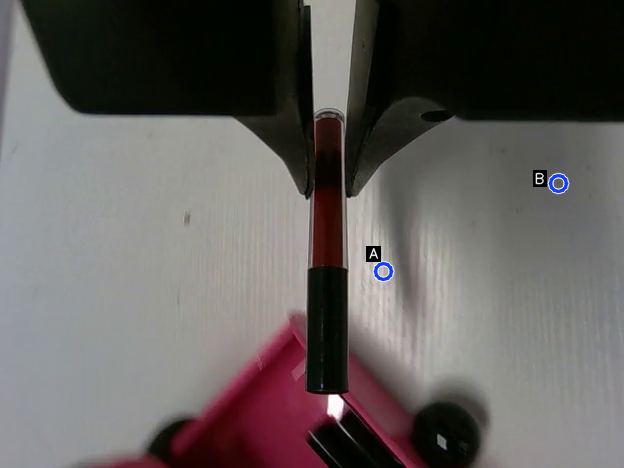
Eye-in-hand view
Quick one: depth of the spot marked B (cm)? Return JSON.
{"answer_cm": 18.6}
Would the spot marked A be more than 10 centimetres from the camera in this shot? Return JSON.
{"answer": true}
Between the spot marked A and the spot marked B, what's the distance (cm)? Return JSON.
{"answer_cm": 9.7}
